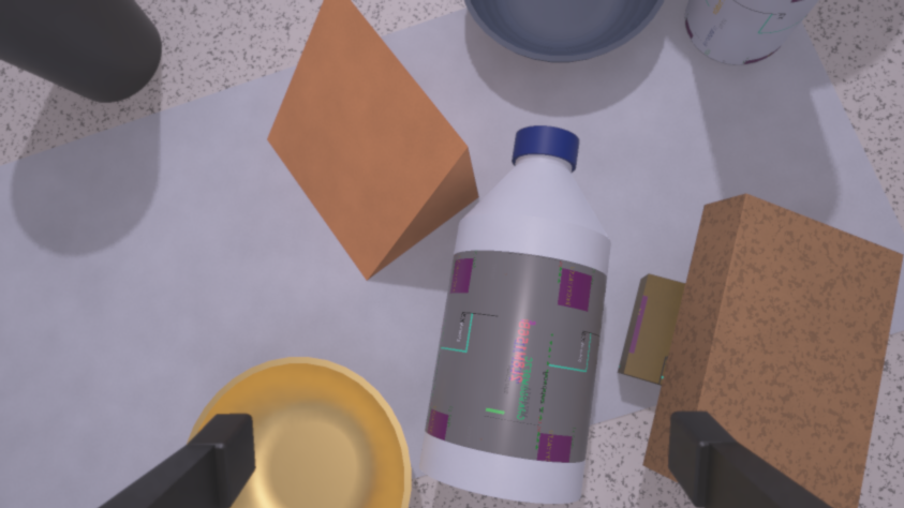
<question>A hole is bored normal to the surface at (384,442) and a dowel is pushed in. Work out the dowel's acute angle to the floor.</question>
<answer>43°</answer>
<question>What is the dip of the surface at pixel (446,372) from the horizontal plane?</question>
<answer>53°</answer>
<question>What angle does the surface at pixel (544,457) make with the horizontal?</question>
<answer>28°</answer>
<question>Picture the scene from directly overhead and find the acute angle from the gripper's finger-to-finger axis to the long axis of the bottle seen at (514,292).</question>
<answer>80°</answer>
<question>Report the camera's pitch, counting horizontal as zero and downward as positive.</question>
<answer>78°</answer>
